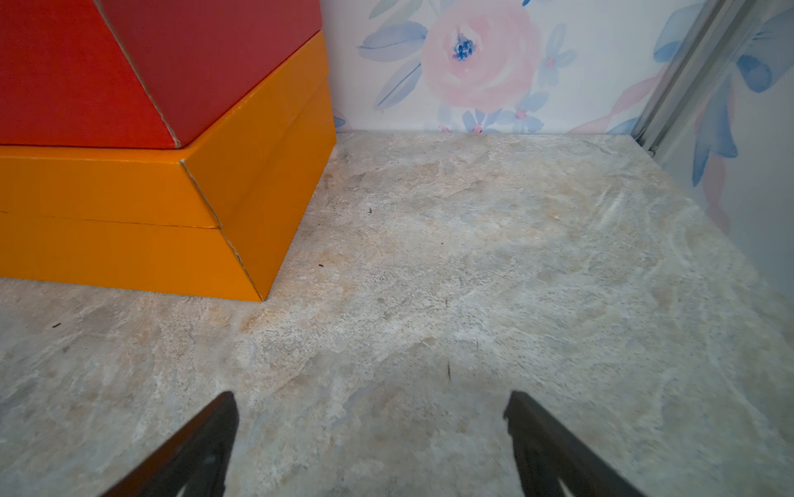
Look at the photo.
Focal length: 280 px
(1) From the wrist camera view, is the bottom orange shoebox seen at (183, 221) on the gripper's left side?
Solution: yes
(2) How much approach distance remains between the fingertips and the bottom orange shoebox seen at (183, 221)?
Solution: 85 mm
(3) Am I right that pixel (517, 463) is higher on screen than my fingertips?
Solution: no
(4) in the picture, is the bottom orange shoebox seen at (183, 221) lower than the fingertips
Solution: no
